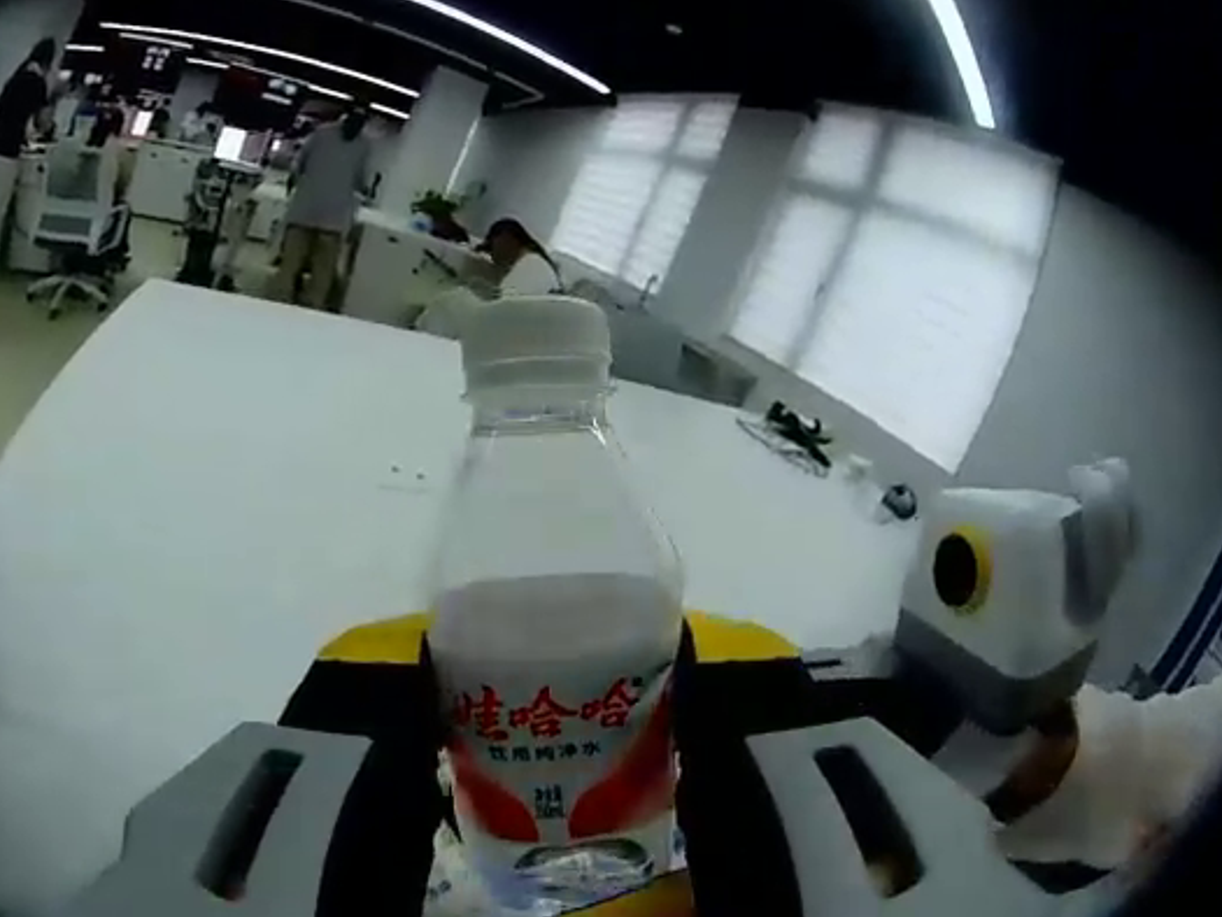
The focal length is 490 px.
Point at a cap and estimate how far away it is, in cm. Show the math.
Position in the image: (524, 340)
Opposite edges: (461, 344), (608, 341)
Apparent span = sqrt((608 - 461)^2 + (344 - 341)^2) = 147 px
Real span: about 2.9 cm
Depth = focal length * real span / apparent span = 490 * 2.9 / 147 = 9.7 cm
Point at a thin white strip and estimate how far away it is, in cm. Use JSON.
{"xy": [524, 45], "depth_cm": 360.8}
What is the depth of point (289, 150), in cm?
296.8
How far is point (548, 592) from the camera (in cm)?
7.9
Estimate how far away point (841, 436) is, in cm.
237.8
